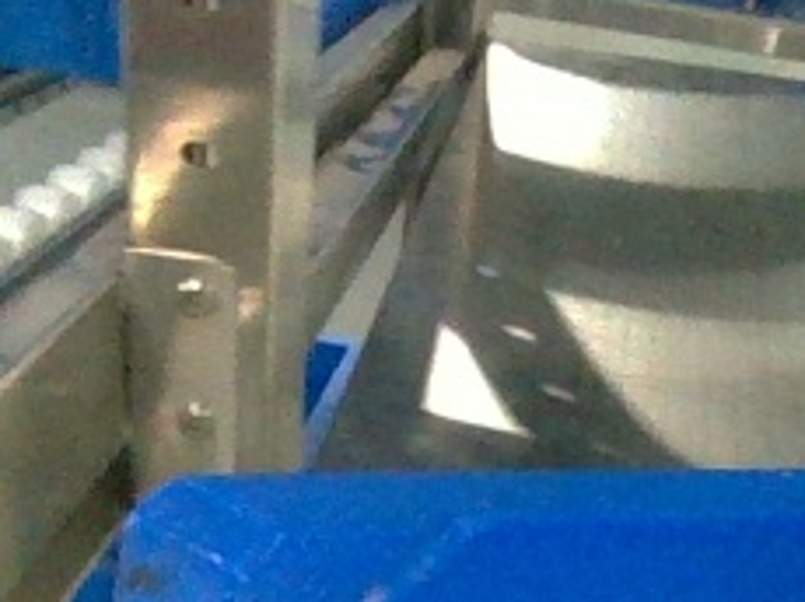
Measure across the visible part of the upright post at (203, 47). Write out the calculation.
True span ≈ 5.9 cm
Endpoints: (125, 49), (317, 46)
Span in pixels = √((317 − 125)² + (49 − 46)²) = 192 px
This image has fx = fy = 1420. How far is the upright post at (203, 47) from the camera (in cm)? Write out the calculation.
Distance = focal length × true span / span in pixels = 1420 × 5.9 / 192 = 43.6 cm
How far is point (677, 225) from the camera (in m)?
0.827
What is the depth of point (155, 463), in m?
0.503
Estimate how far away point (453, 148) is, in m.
0.891
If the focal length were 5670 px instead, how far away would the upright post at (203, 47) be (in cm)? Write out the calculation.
Distance = focal length × true span / span in pixels = 5670 × 5.9 / 192 = 174.2 cm
